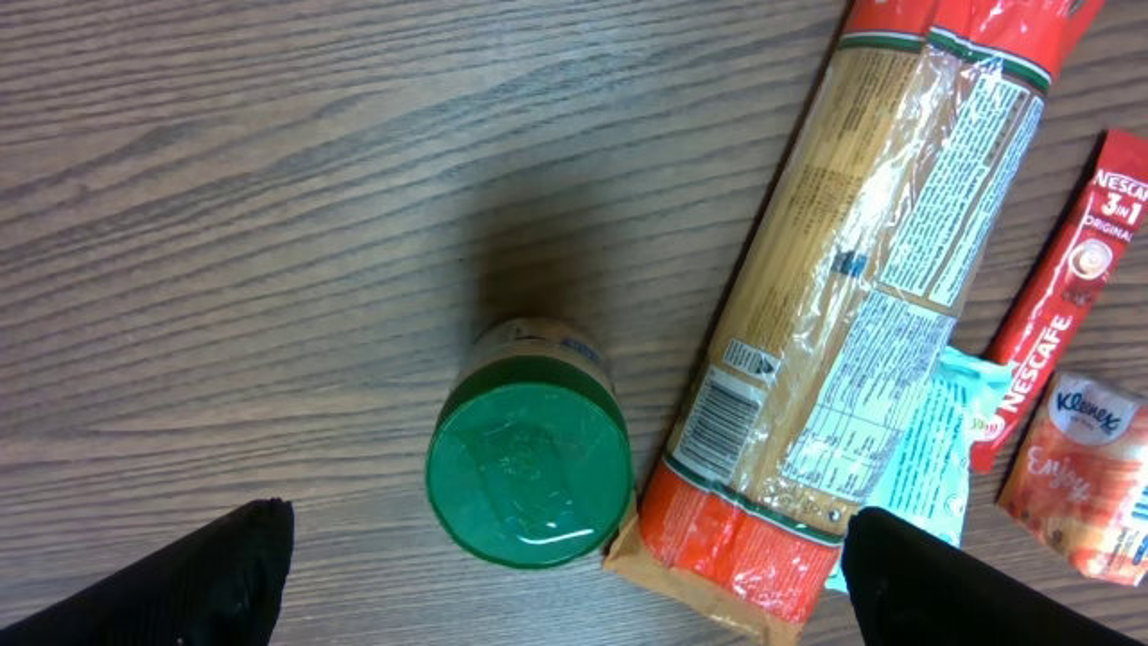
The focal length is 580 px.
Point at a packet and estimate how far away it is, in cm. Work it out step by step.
Position in the image: (1073, 494)
Opposite edges: (1064, 555), (1134, 394)
Span in the image = √((1134 - 1064)² + (555 - 394)²) = 176 px
True span ≈ 7.3 cm
Depth = focal length × true span / span in the image = 580 × 7.3 / 176 = 24.1 cm
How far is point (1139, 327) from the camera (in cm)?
26.4
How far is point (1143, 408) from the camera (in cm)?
22.5
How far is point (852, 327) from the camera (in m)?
0.212
